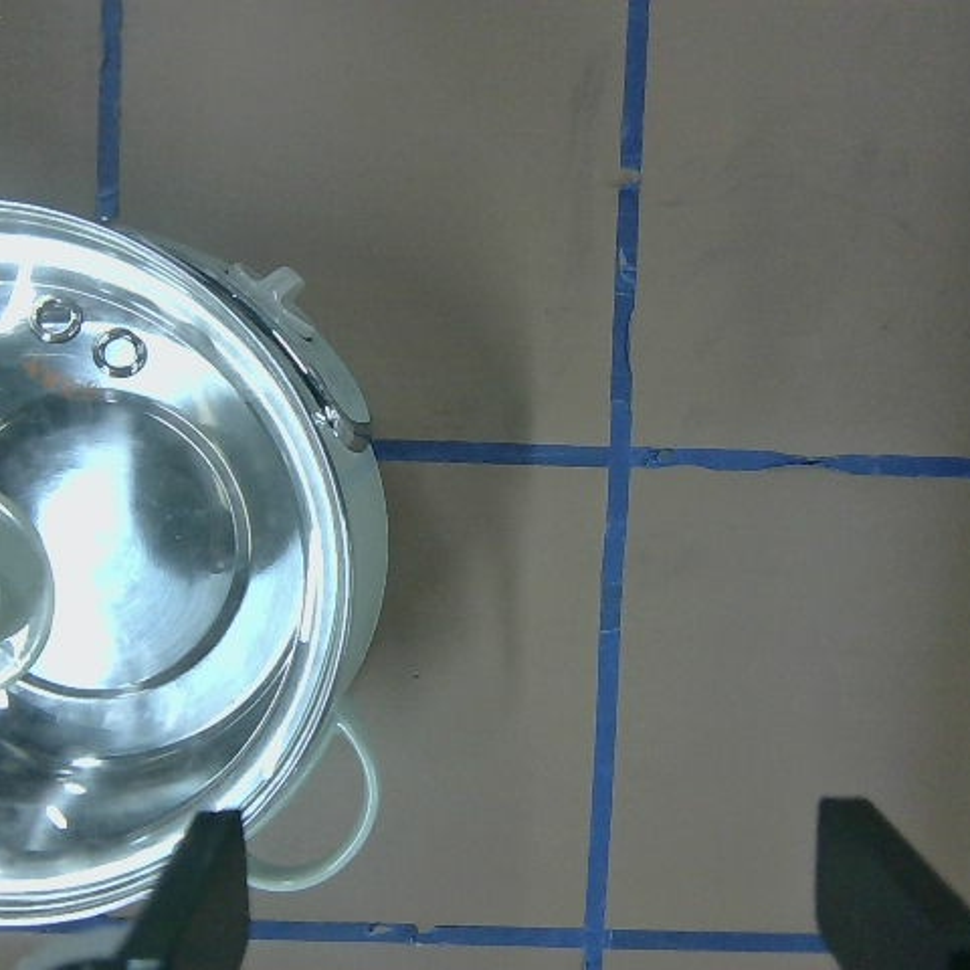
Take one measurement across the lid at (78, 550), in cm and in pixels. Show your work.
True size ≈ 23.4 cm
Edge pixels: (78, 221), (78, 916)
Apparent size = 916 − 221 = 695 px
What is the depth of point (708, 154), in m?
0.433
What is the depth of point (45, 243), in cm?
30.2
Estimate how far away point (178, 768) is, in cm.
37.5
